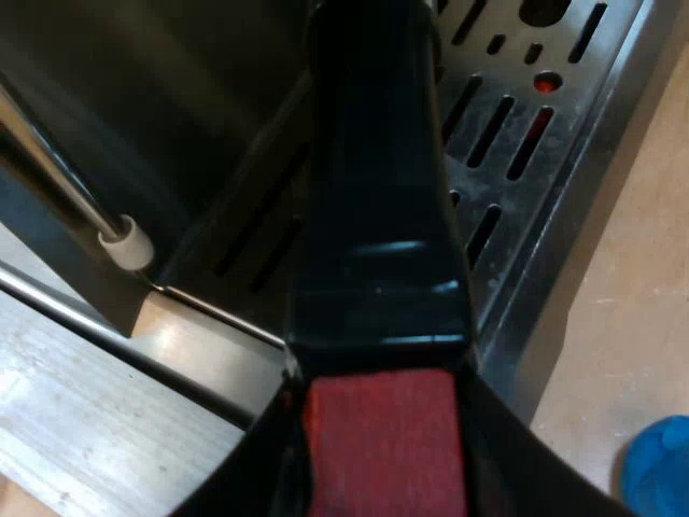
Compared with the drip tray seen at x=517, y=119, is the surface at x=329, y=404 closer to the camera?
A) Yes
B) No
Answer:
A
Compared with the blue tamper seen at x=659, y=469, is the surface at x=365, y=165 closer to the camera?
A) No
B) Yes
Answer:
B
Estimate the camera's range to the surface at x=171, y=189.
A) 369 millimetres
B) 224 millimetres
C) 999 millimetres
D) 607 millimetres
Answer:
B
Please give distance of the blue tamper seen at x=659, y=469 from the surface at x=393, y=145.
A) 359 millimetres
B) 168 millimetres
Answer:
B
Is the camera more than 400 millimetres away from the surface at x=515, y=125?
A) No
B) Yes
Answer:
A
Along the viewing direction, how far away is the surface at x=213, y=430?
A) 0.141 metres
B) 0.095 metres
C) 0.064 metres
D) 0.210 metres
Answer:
D
